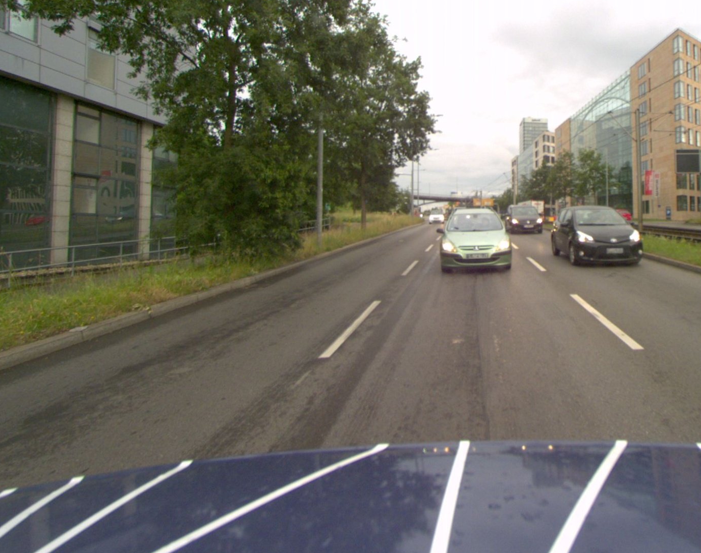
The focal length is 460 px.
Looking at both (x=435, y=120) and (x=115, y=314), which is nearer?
(x=115, y=314)

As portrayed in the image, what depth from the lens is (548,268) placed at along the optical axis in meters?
11.3

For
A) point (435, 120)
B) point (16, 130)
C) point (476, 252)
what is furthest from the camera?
point (435, 120)

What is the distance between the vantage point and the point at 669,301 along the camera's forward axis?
22.2ft

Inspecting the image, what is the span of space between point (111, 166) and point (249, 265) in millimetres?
16719

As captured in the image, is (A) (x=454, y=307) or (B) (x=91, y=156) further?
(B) (x=91, y=156)

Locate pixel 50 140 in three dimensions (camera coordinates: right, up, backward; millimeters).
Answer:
(-12258, 6031, -23003)

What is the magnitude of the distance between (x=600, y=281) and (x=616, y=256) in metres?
1.60

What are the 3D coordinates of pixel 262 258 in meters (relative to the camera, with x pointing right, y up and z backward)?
(-1.94, 0.49, -12.25)

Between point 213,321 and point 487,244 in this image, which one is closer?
point 213,321

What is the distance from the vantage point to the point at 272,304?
9.15 m

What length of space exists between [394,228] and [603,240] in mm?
21704

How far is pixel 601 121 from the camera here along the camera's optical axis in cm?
2539

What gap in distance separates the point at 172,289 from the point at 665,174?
75.5m

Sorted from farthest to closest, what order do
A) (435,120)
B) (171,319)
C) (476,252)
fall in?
(435,120) → (476,252) → (171,319)

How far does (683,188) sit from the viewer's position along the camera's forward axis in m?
57.0

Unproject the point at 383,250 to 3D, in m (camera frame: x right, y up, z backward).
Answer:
(1.47, 1.03, -18.53)

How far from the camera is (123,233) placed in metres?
27.3

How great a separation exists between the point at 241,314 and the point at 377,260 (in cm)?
743

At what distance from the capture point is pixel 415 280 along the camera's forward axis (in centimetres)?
1067

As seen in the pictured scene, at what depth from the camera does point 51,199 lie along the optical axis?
23433 millimetres

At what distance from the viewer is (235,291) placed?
411 inches

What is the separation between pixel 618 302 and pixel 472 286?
10.5ft
